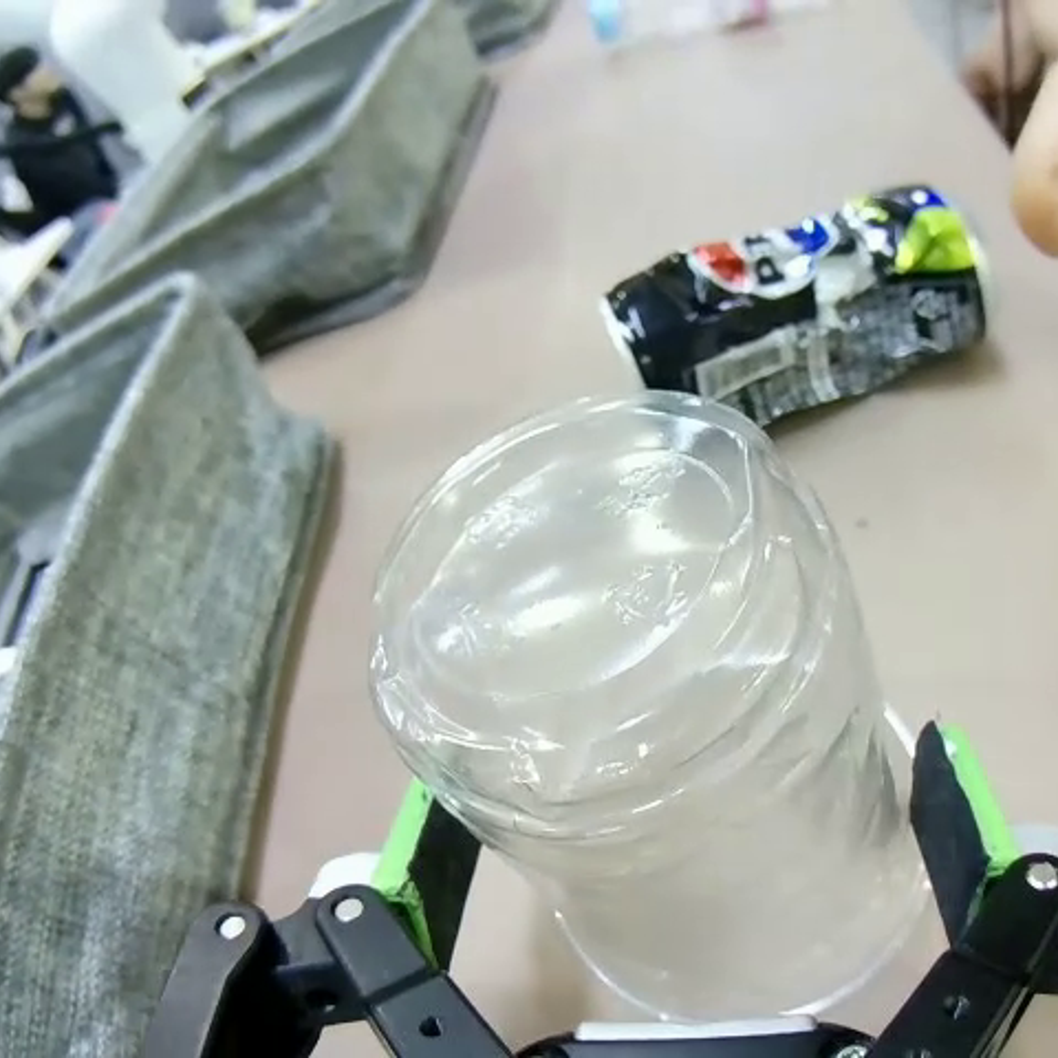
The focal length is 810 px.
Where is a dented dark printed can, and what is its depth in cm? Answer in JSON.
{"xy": [807, 298], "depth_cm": 21.4}
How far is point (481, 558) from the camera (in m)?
0.10
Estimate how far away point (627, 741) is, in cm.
8.7
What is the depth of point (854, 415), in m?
0.23
